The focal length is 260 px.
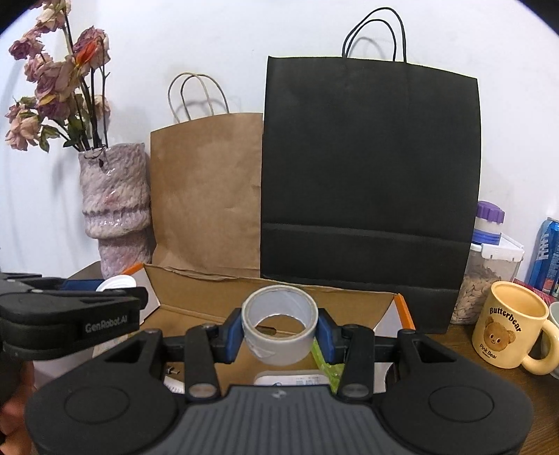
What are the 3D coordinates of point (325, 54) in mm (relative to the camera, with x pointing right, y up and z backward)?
(68, 302, -306)

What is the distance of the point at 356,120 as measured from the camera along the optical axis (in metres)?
0.244

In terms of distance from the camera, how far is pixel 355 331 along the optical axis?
0.311 feet

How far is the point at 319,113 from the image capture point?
0.824 feet

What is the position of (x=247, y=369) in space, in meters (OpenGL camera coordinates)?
(-0.035, -0.123, -0.254)

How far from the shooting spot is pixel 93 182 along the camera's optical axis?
32.1cm

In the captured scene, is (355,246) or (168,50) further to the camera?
(168,50)

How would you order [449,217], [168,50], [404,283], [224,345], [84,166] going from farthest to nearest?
[168,50] > [84,166] > [404,283] > [449,217] > [224,345]

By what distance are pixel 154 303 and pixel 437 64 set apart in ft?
1.860

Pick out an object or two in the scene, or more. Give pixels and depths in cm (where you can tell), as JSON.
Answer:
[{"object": "yellow bear mug", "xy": [508, 323]}, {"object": "grey tape roll", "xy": [279, 323], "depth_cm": 30.7}]

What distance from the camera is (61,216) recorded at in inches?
21.33

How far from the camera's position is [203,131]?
1.097 ft

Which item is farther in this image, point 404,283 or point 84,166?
point 84,166

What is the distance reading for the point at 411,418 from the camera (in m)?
0.042

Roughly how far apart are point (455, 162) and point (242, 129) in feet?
0.891

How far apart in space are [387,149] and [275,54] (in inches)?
9.69

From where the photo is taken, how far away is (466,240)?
250 mm

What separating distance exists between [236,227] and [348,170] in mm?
170
